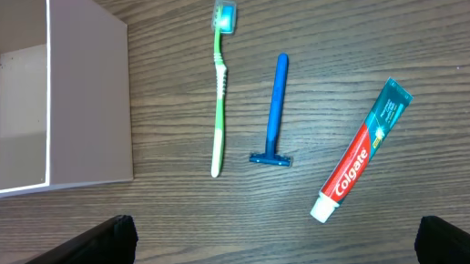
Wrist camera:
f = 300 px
If the gripper shifted slightly left, as seen from its camera, would its distance to the slanted toothpaste tube become larger or smaller?
Options: smaller | larger
larger
If the slanted toothpaste tube slid a bit rightward in the camera's view, would the room between it and the gripper become smaller or larger?
Options: smaller | larger
larger
